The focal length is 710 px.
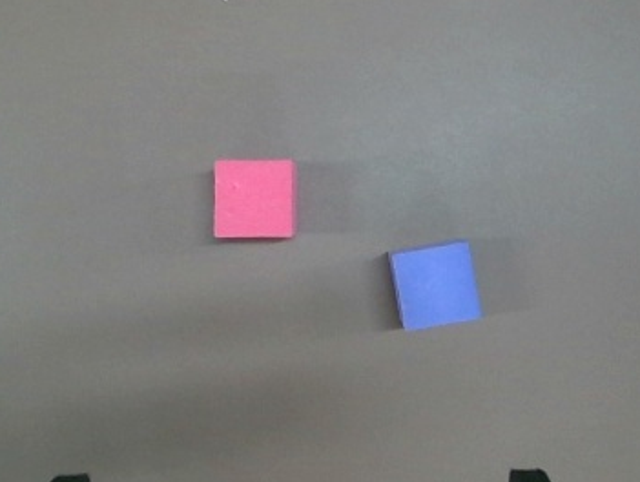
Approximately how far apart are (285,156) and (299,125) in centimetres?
2.9

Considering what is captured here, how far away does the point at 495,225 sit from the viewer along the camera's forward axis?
1.940ft

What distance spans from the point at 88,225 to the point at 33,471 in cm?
21.7

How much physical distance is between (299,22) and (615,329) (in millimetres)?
373

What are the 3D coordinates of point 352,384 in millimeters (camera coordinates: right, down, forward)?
(29, 121, 601)

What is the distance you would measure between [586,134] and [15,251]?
0.493m

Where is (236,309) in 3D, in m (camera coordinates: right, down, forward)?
(-0.070, 0.058, 0.602)

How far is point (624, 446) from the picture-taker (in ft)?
1.950

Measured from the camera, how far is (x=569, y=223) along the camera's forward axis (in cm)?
58.9

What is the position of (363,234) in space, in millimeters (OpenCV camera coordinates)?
(38, -6, 596)

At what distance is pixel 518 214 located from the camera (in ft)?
1.936

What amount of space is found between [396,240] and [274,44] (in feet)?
0.636

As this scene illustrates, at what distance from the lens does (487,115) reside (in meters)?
0.588

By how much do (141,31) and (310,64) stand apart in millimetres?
146

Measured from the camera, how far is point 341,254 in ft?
1.960

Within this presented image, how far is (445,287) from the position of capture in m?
0.536

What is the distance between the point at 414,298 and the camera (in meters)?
0.538

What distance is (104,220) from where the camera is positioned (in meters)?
0.603
